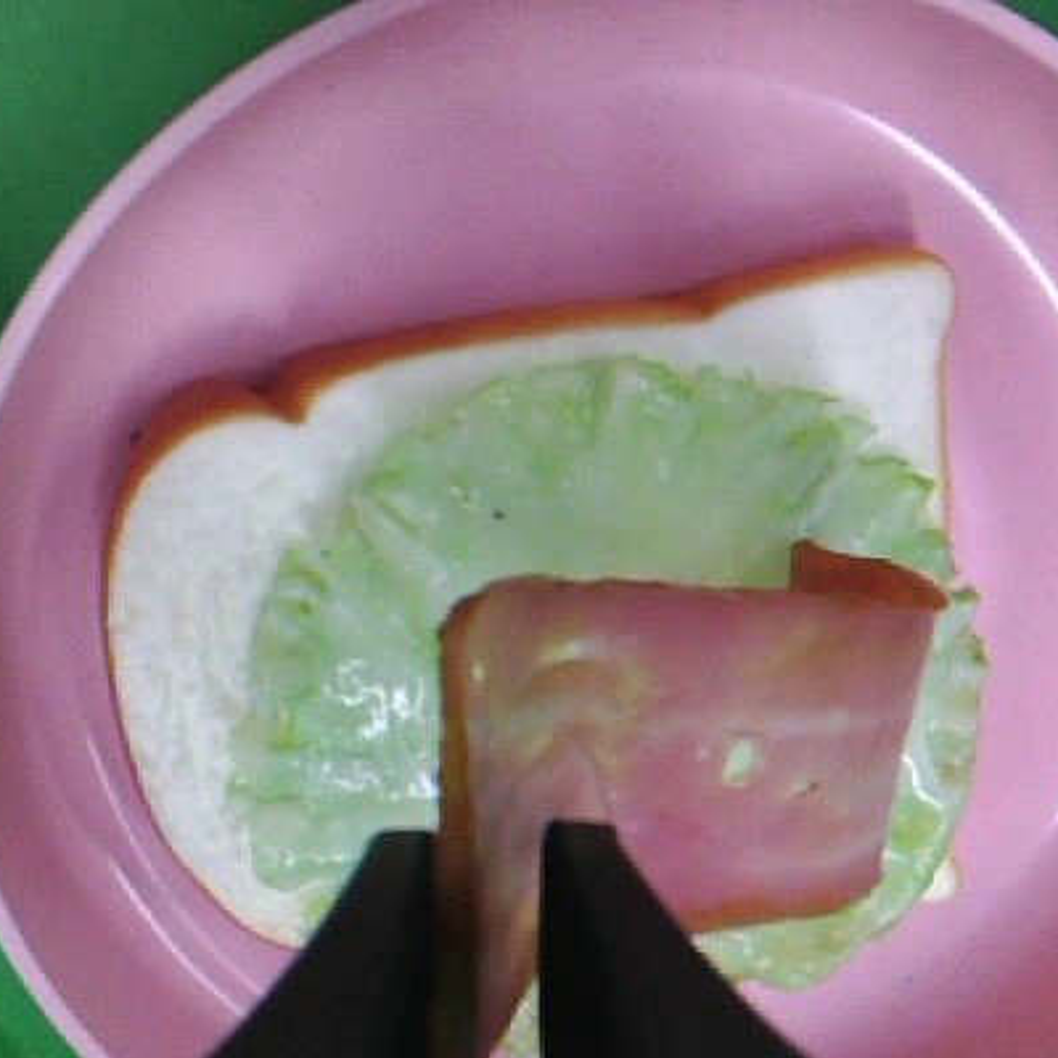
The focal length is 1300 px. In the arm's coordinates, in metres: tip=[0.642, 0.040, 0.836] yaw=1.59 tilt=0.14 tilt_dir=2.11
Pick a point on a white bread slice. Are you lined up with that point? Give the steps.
White bread slice: at (212, 506)
Where the gripper would land: (413, 641)
Offset right in the picture ~ -0.029 m
Offset up in the picture ~ 0.020 m
Picture right, in the arm's axes = (cos(yaw), sin(yaw)) = (cos(1.59), sin(1.59)) = (-0.019, 1.000)
Picture up, in the arm's axes = (-sin(yaw), cos(yaw)) = (-1.000, -0.019)
Move = offset right * picture right + offset up * picture up = -0.029 * (-0.019, 1.000) + 0.020 * (-1.000, -0.019) = (-0.019, -0.029) m
New position = tip + move = (0.642, 0.040) + (-0.019, -0.029) = (0.623, 0.011) m
Length of the move = sqrt((-0.019)**2 + (-0.029)**2) = 0.035 m
Lined up (within 0.02 m)? 0.035 >= 0.02, so no
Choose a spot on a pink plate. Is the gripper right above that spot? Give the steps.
Pink plate: at (517, 160)
Where the gripper would land: (413, 641)
Offset right in the picture ~ 0.016 m
Offset up in the picture ~ 0.068 m
Picture right, in the arm's axes = (cos(yaw), sin(yaw)) = (cos(1.59), sin(1.59)) = (-0.019, 1.000)
Picture up, in the arm's axes = (-sin(yaw), cos(yaw)) = (-1.000, -0.019)
Move = offset right * picture right + offset up * picture up = 0.016 * (-0.019, 1.000) + 0.068 * (-1.000, -0.019) = (-0.068, 0.015) m
New position = tip + move = (0.642, 0.040) + (-0.068, 0.015) = (0.574, 0.055) m
Length of the move = sqrt((-0.068)**2 + 0.015**2) = 0.070 m
Lined up (within 0.02 m)? 0.070 >= 0.02, so no
